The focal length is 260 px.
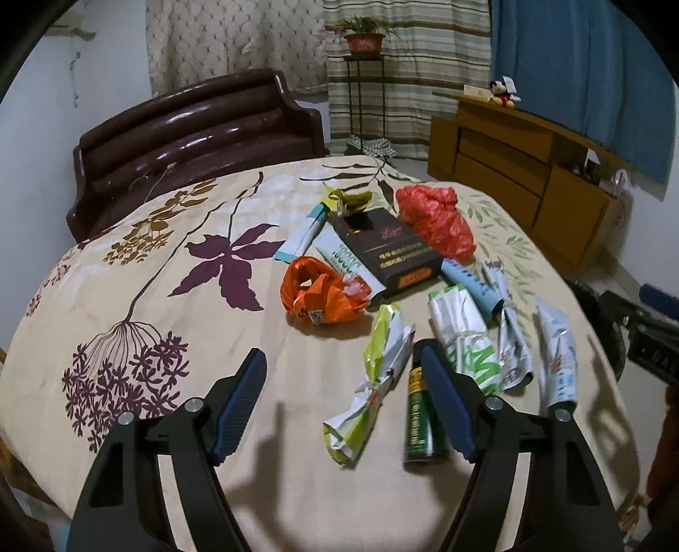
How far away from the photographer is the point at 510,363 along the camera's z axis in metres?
0.13

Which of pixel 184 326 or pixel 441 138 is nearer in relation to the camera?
pixel 184 326

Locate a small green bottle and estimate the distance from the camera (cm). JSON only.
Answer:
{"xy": [420, 421], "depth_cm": 10.9}

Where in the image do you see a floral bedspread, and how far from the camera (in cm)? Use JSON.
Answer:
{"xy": [169, 297], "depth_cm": 19.7}

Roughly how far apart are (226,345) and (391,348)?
11.1 centimetres

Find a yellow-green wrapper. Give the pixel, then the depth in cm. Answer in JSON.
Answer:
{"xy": [373, 382], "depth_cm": 12.9}

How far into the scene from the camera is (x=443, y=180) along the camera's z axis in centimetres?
169.9

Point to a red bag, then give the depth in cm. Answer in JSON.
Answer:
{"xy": [437, 221], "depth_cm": 21.3}

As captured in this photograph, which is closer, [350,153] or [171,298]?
[171,298]

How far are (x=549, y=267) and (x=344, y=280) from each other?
0.21 metres

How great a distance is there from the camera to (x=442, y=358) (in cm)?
10.2

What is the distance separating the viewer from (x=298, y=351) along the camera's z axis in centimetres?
16.2

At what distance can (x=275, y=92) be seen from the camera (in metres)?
1.70

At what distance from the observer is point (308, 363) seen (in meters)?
0.15

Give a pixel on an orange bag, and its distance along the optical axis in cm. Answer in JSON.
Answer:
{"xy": [318, 293], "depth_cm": 15.3}

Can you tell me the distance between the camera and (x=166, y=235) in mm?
283

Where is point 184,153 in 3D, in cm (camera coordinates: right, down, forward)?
(-117.0, -96.9, 147.3)

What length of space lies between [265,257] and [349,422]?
0.16 metres

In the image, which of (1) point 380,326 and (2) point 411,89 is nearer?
(1) point 380,326

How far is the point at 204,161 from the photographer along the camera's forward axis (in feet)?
4.72

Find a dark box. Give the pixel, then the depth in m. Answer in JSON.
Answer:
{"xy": [390, 251], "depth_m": 0.195}

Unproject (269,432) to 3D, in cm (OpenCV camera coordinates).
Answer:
(-4.1, 8.1, 12.3)

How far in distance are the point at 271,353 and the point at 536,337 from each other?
189mm
